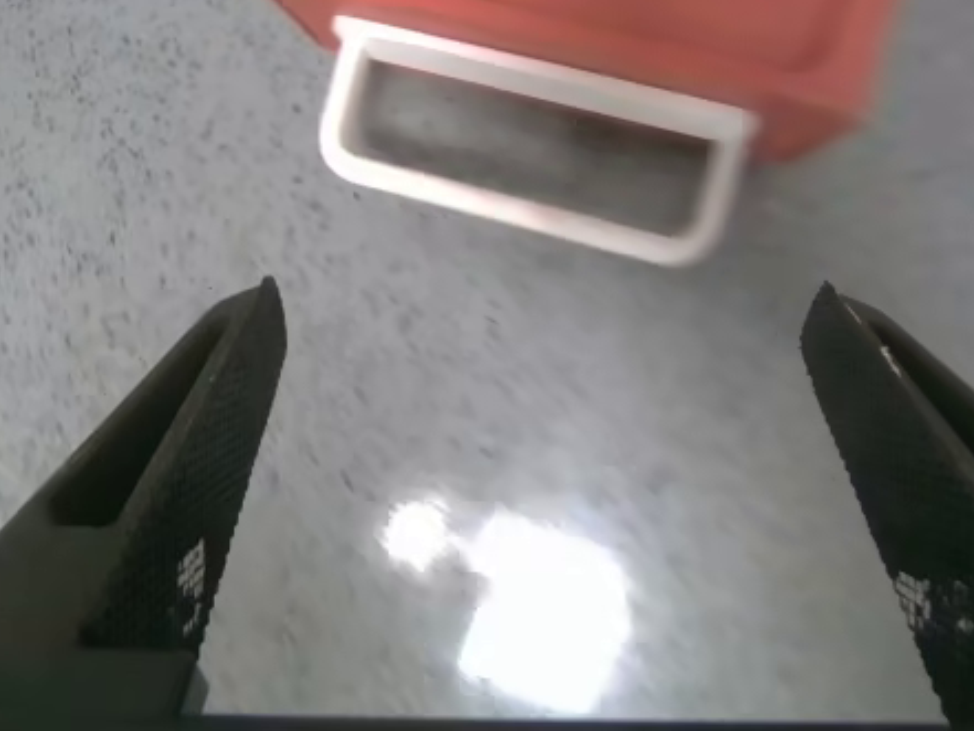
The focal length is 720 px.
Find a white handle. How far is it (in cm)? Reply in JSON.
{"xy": [634, 102], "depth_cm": 23.8}
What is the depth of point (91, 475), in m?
0.081
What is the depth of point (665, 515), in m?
0.295
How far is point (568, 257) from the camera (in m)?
0.296
